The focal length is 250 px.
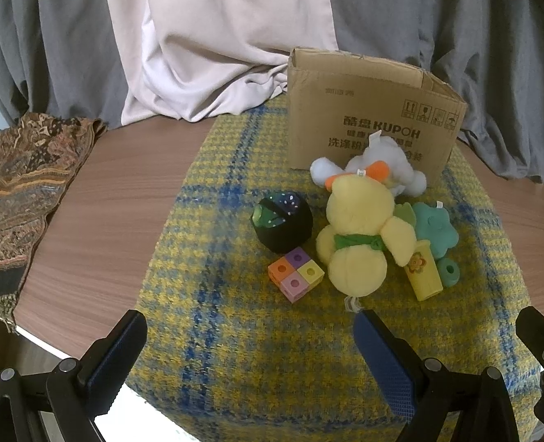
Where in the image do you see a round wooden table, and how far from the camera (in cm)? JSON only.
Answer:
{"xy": [109, 216], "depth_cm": 33.0}

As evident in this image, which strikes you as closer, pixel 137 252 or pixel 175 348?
pixel 175 348

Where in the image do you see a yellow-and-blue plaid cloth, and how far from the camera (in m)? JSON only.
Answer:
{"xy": [253, 356], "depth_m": 0.203}

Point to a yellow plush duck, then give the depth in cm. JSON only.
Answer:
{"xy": [359, 241], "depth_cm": 22.2}

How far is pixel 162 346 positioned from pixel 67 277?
19.3 centimetres

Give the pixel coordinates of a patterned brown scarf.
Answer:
[10, 204]

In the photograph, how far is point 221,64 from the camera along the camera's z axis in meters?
0.454

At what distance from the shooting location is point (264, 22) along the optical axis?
395mm

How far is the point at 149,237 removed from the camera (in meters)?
0.299

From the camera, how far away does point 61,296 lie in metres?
0.242

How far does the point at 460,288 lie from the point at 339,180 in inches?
7.86

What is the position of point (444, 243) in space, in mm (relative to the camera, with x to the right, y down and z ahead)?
(206, 22, 251)

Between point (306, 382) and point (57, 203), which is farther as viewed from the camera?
point (57, 203)

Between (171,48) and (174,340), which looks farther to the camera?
(171,48)

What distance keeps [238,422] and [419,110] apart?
14.91 inches

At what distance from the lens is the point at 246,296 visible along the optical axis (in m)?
0.241

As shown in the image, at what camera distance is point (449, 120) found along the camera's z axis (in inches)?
9.67

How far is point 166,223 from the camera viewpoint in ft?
1.007

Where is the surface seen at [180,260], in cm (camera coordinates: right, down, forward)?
(-10.2, 4.4, 27.0)

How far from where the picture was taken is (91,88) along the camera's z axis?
1.644 feet

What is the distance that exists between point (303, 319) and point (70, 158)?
60.2 cm

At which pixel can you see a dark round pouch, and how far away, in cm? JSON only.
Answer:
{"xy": [281, 220], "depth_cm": 23.7}
